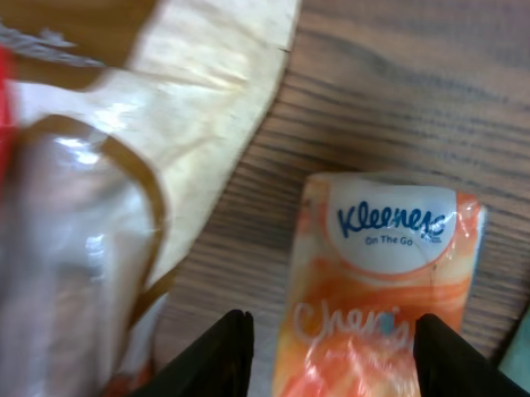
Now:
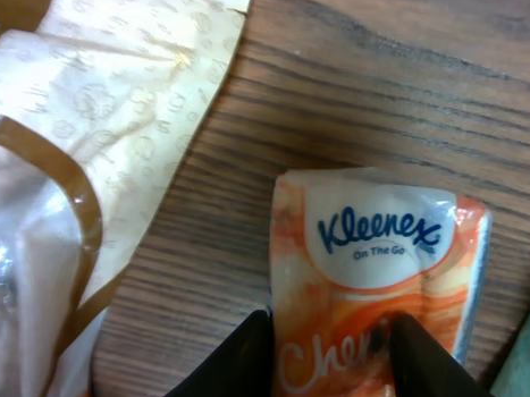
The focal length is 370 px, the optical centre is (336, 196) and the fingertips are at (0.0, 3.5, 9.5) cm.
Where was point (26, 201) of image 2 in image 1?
[114, 200]
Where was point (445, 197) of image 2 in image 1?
[448, 195]
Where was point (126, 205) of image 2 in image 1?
[187, 206]
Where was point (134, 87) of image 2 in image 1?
[201, 111]
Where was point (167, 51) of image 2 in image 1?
[226, 82]
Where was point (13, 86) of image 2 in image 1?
[114, 112]
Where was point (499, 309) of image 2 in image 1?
[503, 300]
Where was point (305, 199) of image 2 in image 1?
[329, 191]
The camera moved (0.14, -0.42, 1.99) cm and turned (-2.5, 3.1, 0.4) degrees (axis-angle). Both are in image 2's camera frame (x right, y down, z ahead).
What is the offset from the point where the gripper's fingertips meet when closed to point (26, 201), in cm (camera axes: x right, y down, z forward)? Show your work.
In image 1: (114, 200)
Lens distortion: small
Without the rotation = (114, 200) rotated by (2.5, -3.1, -0.4) degrees = (86, 185)
Disparity in x = 86 − 26 = 60 px
Pixels from centre = 86 − 336 = -250 px
Depth = (focal length × move right − pixels from centre × move ahead) / disparity = (370 × 0.14 − (-250) × 1.99) / 60 = (51.8 − (-497.5)) / 60 = 549.3 / 60 = 9.2 cm
Right of the camera = (x − centre x) × depth / focal length = (26 − 336) × 9.2 / 370 = -7.7 cm
Down from the camera = (y − centre y) × depth / focal length = (201 − 196) × 9.2 / 370 = 0.1 cm
Offset = (right, down, depth) − fingertips = (-7.7, 0.1, 9.2) − (0.0, 3.5, 9.5) = (-7.7, -3.4, -0.3) cm
Would the fingertips close on that exact spot? no
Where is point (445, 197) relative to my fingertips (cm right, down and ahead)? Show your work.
In image 1: (448, 195)
Lens distortion: small, but there's too little parallax to triangulate reliably
Estimated depth ≈ 8.4 cm
Right of the camera = (x − centre x) × depth / focal length = (445 − 336) × 8.4 / 370 = 2.5 cm
Down from the camera = (y − centre y) × depth / focal length = (197 − 196) × 8.4 / 370 = 0.0 cm
Offset = (right, down, depth) − fingertips = (2.5, 0.0, 8.4) − (0.0, 3.5, 9.5) = (2.5, -3.5, -1.1) cm
Would the fingertips close on that exact spot? no
